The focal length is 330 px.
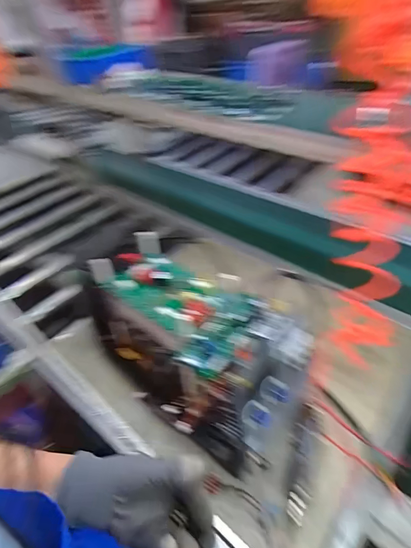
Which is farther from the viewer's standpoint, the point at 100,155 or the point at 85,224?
the point at 100,155

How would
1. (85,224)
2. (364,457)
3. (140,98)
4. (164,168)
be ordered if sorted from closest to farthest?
(364,457), (140,98), (85,224), (164,168)

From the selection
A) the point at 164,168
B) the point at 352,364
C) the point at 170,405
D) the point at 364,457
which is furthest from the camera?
the point at 164,168

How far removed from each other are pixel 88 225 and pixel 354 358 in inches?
43.31

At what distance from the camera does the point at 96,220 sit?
142.1 centimetres

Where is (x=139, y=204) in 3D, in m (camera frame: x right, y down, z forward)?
(-0.282, -0.294, 1.408)

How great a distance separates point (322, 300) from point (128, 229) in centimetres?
82.7

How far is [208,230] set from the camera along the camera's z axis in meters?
1.210

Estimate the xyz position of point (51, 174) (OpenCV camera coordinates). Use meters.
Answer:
(-0.824, -0.536, 1.775)

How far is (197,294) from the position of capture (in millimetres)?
595

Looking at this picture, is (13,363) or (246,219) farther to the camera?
(246,219)

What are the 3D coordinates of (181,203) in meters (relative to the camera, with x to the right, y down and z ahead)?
(-0.099, -0.289, 1.357)

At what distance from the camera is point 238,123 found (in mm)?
857

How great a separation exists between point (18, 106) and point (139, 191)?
153.9cm

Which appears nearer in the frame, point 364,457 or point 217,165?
point 364,457

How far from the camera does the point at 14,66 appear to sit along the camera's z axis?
1388 millimetres

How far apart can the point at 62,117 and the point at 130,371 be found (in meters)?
1.986

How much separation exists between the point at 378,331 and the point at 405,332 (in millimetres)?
211

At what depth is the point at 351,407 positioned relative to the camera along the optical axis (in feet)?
2.222

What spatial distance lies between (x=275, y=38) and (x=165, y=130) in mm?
846

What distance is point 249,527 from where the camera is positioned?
1.801ft

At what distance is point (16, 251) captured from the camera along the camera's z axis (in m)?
1.258

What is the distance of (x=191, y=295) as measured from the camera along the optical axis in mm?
596
